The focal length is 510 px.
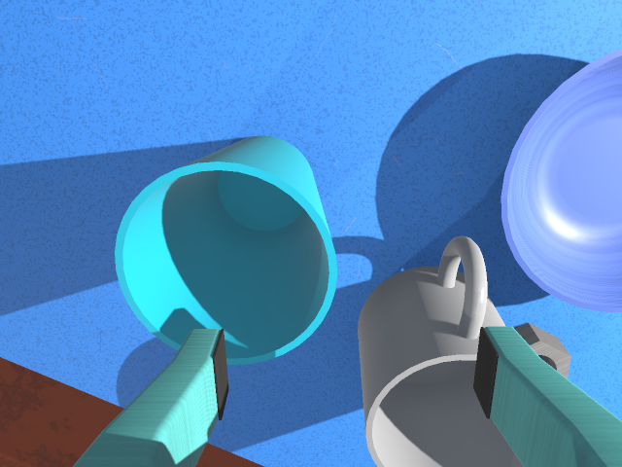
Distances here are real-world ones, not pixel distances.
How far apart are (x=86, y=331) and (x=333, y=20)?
24.6cm

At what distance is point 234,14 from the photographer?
0.26 m

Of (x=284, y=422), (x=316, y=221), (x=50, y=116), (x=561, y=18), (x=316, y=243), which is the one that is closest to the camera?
(x=316, y=221)

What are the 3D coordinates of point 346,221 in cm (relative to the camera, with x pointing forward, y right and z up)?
(30.1, 2.1, 0.7)

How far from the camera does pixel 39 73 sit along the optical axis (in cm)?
27.8

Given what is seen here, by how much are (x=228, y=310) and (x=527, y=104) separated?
0.19m

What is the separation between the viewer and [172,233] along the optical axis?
234 mm

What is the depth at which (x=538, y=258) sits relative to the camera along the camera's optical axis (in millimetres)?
278

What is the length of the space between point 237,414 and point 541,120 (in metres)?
0.27

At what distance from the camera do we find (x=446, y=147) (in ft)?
0.93

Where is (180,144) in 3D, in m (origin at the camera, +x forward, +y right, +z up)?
(0.289, -0.073, 0.050)

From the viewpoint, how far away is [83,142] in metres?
0.29

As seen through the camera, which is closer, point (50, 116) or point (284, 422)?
point (50, 116)

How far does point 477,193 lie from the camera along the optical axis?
0.29m

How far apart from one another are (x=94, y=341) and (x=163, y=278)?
0.15 meters

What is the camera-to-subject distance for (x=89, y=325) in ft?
1.10

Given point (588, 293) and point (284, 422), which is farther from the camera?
point (284, 422)
